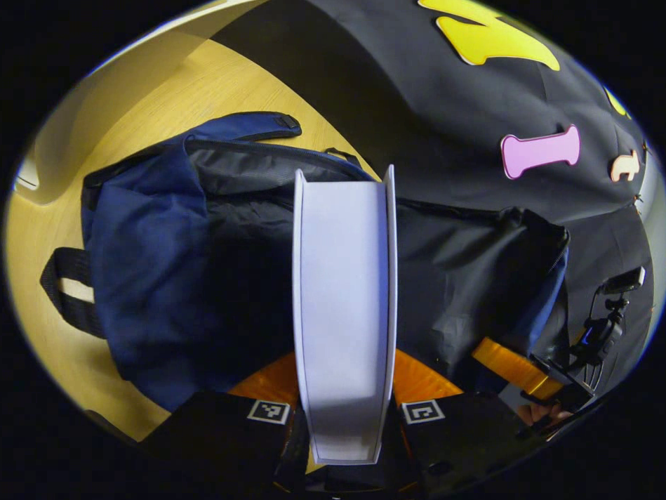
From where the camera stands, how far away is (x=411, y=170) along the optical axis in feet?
1.729

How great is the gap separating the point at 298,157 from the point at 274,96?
0.794 feet

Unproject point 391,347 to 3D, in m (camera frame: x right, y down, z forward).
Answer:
(0.024, 0.047, 0.084)

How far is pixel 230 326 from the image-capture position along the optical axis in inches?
6.01

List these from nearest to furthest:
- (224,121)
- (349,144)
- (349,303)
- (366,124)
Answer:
(349,303), (224,121), (366,124), (349,144)

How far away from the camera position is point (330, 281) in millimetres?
89

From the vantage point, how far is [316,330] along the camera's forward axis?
0.087m

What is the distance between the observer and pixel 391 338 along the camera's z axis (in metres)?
0.085

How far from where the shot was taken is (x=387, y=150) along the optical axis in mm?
474

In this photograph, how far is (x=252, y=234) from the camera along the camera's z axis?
18.2 centimetres

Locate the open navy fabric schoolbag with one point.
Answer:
(147,279)

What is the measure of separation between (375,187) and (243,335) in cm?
15.4

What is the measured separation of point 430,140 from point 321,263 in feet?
1.572

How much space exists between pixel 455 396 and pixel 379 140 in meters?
0.521

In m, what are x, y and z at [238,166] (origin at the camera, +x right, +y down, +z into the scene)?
(-0.076, -0.075, 0.155)

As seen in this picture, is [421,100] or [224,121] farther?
[421,100]

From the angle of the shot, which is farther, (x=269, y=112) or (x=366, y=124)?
(x=366, y=124)

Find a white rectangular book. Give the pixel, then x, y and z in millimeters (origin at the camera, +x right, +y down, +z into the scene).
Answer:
(344, 307), at (5, 27, 87)

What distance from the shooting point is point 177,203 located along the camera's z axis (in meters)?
0.136
